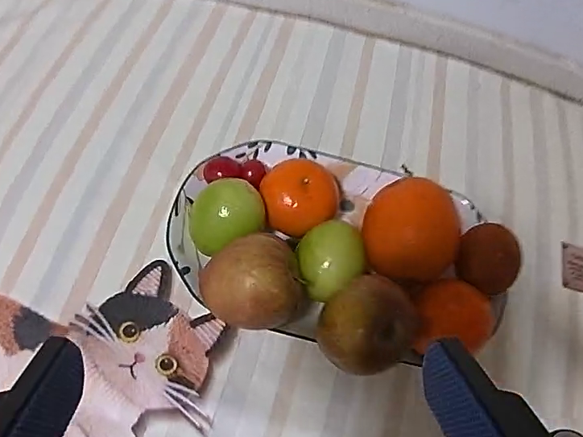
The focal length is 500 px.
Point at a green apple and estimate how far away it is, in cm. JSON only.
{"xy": [227, 208], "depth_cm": 35.4}
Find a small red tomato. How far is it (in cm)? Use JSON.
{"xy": [222, 165], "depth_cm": 40.0}
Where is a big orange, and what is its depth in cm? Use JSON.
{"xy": [410, 220], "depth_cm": 33.8}
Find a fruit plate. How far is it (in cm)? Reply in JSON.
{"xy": [361, 179], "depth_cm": 42.0}
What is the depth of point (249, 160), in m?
0.42
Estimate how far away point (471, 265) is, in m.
0.34
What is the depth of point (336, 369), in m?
0.36
